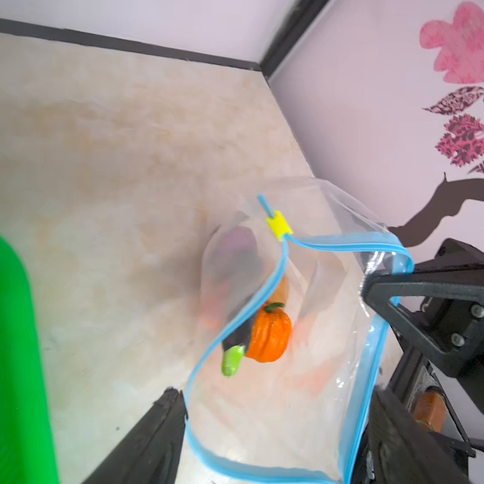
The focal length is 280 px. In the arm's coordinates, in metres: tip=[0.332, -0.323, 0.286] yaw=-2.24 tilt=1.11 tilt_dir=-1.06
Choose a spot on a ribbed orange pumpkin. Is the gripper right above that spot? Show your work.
Ribbed orange pumpkin: pixel (276, 330)
Going straight down, the gripper lands at: (104, 414)
Offset right in the picture ≈ 0.136 m
Offset up in the picture ≈ 0.075 m
Picture right, in the arm's axes = (cos(yaw), sin(yaw)) = (cos(-2.24), sin(-2.24)) = (-0.620, -0.784)
Picture up, in the arm's axes = (-sin(yaw), cos(yaw)) = (0.784, -0.620)
Move = offset right × picture right + offset up × picture up = 0.136 × (-0.620, -0.784) + 0.075 × (0.784, -0.620) = (-0.026, -0.153) m
Goal = tip + move = (0.332, -0.323) + (-0.026, -0.153) = (0.306, -0.476) m
Distance to move = √((-0.026)² + (-0.153)²) = 0.155 m
Lined up (within 0.02 m)? 0.155 ≥ 0.02, so no
